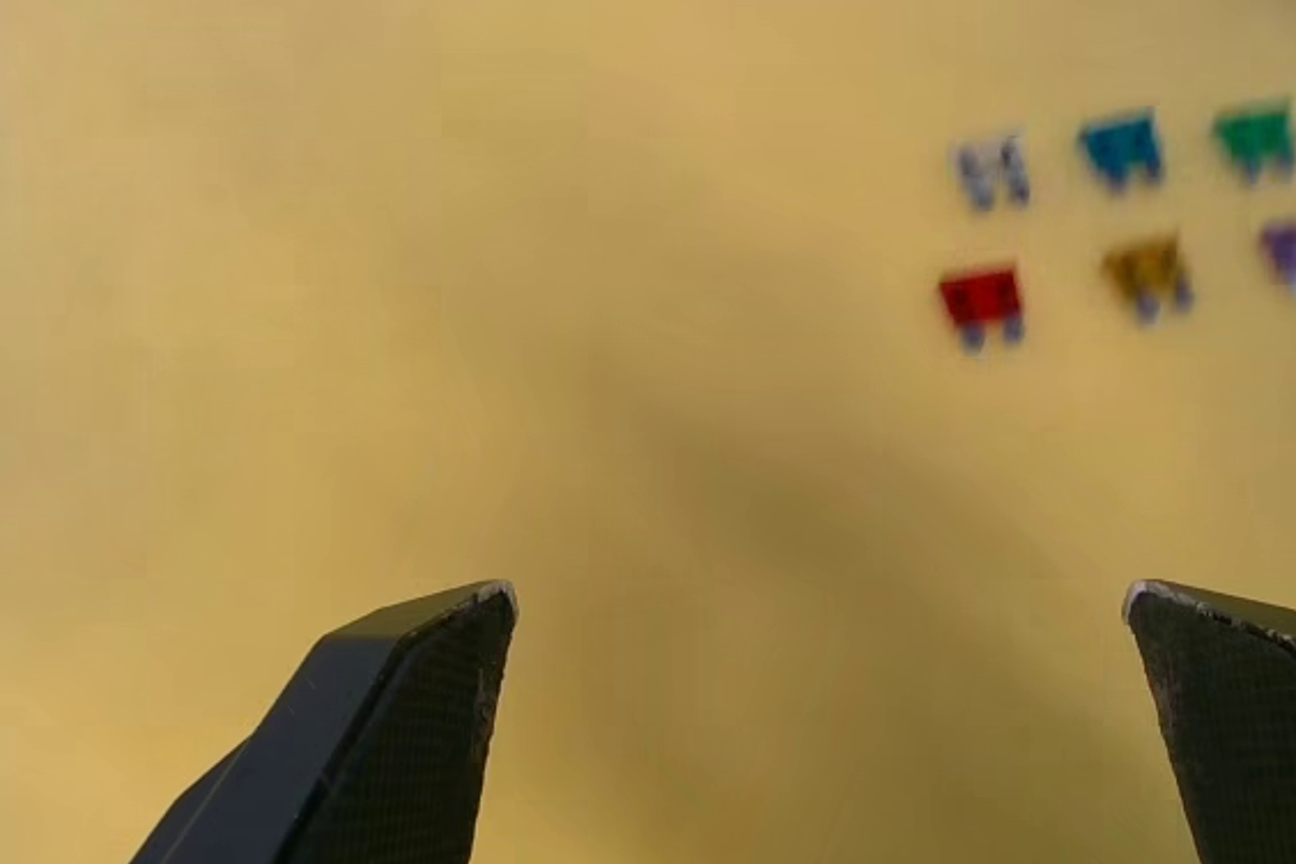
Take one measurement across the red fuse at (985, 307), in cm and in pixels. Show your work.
True size ≈ 1.7 cm
Edge pixels: (949, 314), (1021, 301)
Apparent size = √((1021 - 949)² + (314 - 301)²) = 73 px
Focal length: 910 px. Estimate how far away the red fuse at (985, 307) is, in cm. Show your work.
Distance from the camera = focal length × true size / apparent size = 910 × 1.7 / 73 = 21.2 cm
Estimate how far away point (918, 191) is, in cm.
22.0
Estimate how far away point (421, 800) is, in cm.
7.5
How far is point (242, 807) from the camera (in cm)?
5.9
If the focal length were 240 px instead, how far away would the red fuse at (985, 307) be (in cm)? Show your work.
Distance from the camera = focal length × true size / apparent size = 240 × 1.7 / 73 = 5.6 cm
